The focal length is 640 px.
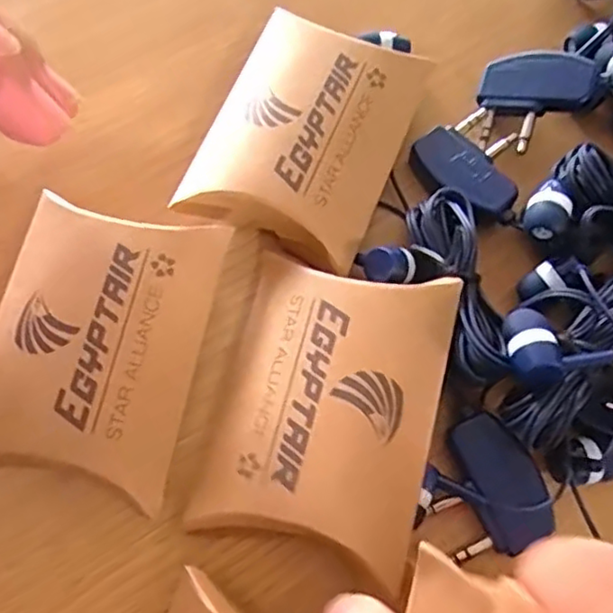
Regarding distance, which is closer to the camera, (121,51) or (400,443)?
(400,443)

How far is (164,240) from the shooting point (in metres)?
0.170

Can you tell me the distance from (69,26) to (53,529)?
0.157m

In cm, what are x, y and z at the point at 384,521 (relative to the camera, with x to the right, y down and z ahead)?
(1.8, 5.0, 15.1)

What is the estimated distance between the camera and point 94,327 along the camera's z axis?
0.160m

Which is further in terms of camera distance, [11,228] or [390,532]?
[11,228]

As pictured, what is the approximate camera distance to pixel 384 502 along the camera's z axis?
0.497 ft

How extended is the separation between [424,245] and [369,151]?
33 mm

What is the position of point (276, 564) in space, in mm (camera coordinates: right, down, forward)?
(-8, 66, 165)

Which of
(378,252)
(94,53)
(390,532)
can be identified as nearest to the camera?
(390,532)

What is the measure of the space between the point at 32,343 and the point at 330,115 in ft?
0.341

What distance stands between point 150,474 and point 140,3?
157 millimetres

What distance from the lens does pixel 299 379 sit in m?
0.162

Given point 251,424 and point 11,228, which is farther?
point 11,228

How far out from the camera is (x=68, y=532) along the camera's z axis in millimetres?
164

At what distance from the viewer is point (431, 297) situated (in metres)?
0.170

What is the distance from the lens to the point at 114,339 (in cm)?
16.0

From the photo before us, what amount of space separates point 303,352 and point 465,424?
0.156ft

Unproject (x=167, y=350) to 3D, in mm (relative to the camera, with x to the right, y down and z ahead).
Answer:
(-36, 11, 164)

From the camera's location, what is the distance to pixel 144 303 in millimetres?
165

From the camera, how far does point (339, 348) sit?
0.535 feet

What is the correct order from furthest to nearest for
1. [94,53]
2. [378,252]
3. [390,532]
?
[94,53]
[378,252]
[390,532]

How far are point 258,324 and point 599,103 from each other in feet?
0.445
